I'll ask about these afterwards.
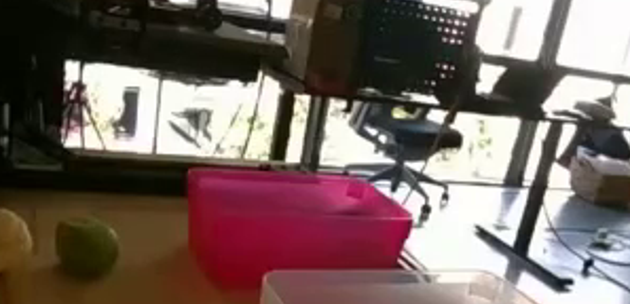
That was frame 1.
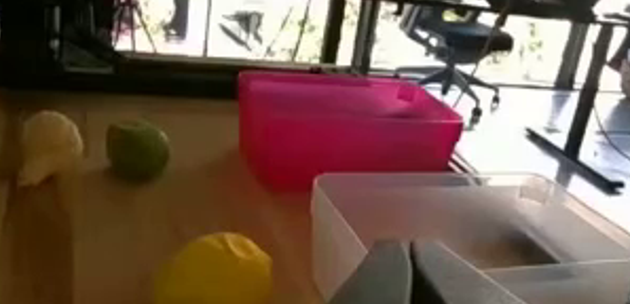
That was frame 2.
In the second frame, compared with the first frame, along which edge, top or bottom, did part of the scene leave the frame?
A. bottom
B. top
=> B
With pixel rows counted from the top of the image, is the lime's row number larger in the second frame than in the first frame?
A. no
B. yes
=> A
